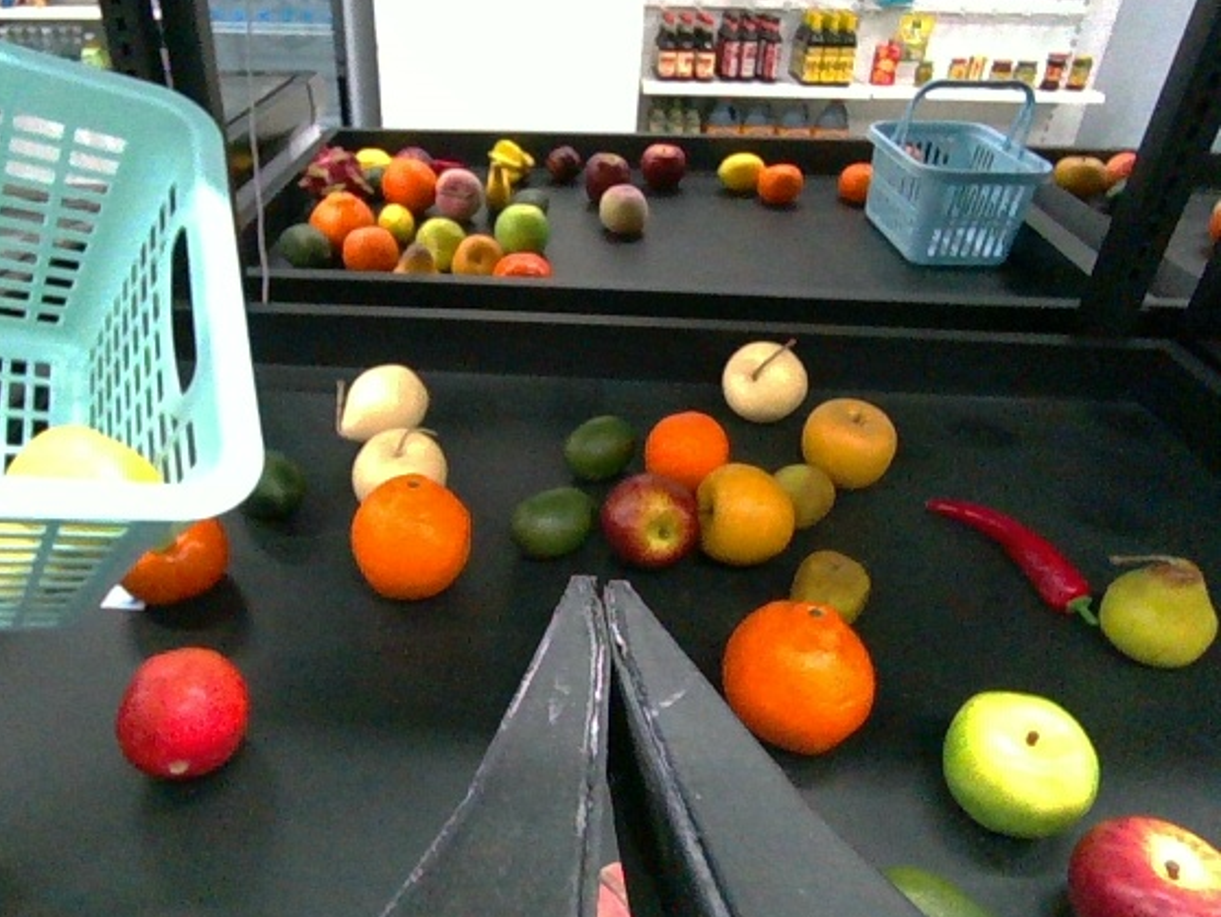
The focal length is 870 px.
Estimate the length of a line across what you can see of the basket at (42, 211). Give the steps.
True size ≈ 30.7 cm
Opposite edges: (41, 53), (41, 627)
Size in the image = 627 − 53 = 574 px
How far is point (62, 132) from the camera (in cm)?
49.8
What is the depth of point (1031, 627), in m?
0.701
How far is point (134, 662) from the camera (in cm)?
66.4
